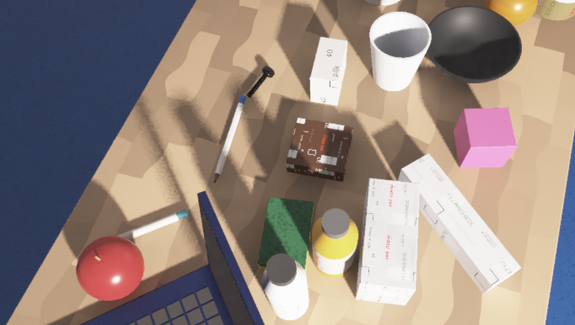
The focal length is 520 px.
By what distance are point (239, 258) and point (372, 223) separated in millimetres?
183

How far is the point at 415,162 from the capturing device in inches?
26.19

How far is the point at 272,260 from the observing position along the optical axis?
50.5 cm

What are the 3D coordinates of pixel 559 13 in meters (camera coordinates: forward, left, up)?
(0.785, -0.422, 0.232)

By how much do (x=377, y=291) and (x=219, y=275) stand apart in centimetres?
17.8

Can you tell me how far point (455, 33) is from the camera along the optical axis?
79.5cm

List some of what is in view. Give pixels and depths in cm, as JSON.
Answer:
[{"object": "pencil", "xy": [229, 137], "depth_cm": 73.5}, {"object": "box", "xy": [389, 242], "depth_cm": 57.6}]

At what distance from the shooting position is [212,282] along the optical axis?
639 millimetres

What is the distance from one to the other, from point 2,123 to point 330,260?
1674 mm

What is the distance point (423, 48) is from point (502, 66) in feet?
0.45

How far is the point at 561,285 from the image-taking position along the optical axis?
1.48 meters

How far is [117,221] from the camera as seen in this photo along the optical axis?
69.7 cm

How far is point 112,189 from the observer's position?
0.72m

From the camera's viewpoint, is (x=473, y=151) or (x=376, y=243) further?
(x=473, y=151)

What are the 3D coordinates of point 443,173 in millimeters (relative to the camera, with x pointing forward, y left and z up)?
(656, -201, -14)

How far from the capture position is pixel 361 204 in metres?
0.69

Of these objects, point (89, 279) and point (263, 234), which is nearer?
point (89, 279)
